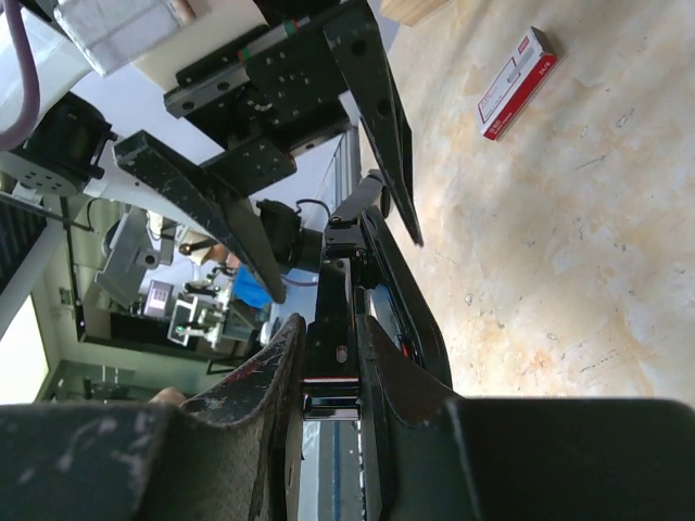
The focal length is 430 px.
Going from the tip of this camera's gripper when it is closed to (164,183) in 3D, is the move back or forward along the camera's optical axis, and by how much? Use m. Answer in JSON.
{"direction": "forward", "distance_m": 0.063}

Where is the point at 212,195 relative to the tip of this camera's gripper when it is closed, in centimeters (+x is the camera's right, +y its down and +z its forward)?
(-7.0, -5.7, 8.2)

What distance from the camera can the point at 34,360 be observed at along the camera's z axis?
438.4cm

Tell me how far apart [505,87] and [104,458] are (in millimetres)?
329

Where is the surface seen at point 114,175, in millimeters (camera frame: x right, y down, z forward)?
(-253, -96, 459)

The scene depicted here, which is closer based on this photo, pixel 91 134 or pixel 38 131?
pixel 38 131

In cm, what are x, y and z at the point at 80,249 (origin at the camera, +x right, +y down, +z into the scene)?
(-294.0, -16.5, 465.2)

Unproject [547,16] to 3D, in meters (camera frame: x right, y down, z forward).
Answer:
(0.139, -0.171, 0.291)

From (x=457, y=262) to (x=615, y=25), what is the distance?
0.576 feet

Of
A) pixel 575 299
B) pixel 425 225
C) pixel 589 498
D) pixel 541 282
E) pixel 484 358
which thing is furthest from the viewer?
pixel 425 225

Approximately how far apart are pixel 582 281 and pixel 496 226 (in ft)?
0.291

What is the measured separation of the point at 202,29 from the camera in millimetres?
175

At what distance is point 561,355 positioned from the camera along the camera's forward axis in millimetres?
215

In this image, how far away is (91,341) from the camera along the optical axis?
4.506m

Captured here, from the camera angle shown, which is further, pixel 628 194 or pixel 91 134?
pixel 91 134

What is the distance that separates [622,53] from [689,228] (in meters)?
0.110

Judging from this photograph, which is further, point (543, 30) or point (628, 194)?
point (543, 30)

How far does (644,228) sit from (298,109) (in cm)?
17.4

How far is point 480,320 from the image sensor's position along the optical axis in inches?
11.28

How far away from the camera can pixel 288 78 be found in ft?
0.658

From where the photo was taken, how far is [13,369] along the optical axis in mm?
4118

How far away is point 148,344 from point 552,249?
4.942 metres

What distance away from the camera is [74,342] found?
14.798 feet

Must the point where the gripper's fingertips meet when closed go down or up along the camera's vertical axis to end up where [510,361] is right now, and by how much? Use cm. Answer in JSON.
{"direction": "down", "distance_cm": 3.8}

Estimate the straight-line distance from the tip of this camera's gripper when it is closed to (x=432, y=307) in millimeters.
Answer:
219

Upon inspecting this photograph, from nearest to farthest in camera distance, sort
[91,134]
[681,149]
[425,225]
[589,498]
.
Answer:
[589,498] < [681,149] < [425,225] < [91,134]

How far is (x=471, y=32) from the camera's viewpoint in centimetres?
39.8
